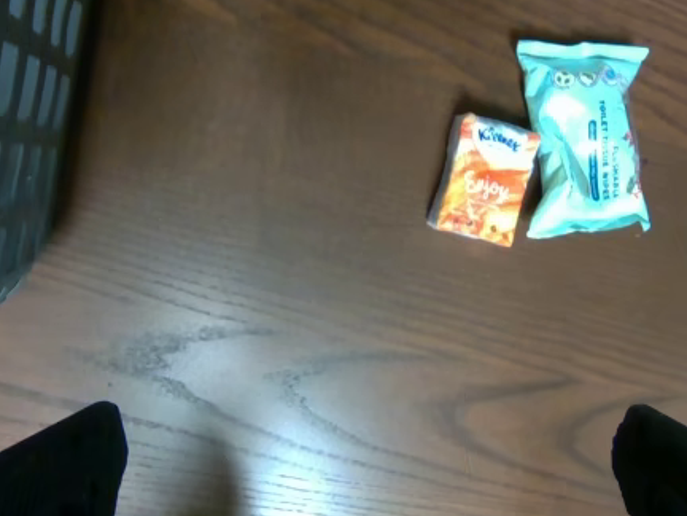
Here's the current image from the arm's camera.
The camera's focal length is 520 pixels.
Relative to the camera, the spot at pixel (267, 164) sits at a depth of 0.32 meters.
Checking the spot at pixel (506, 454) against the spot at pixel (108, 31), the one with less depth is the spot at pixel (108, 31).
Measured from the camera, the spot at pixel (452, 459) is 0.37 meters away.
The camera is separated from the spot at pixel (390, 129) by 0.33 meters.
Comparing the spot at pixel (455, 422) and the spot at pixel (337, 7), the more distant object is the spot at pixel (455, 422).
